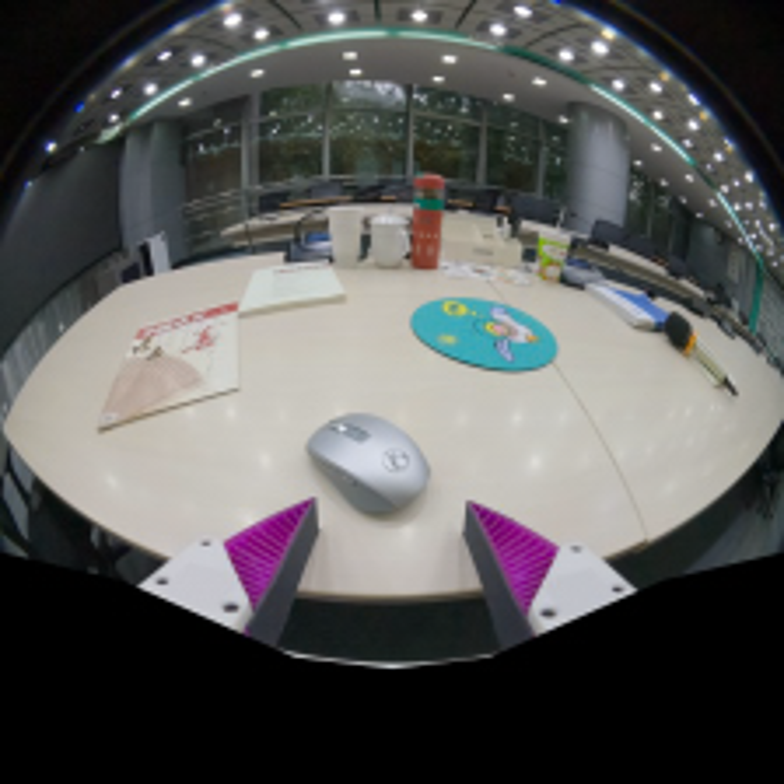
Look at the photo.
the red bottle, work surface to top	210 mm.
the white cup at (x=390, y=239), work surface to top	111 mm.
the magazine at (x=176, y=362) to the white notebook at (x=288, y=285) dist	271 mm.
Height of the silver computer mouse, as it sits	33 mm.
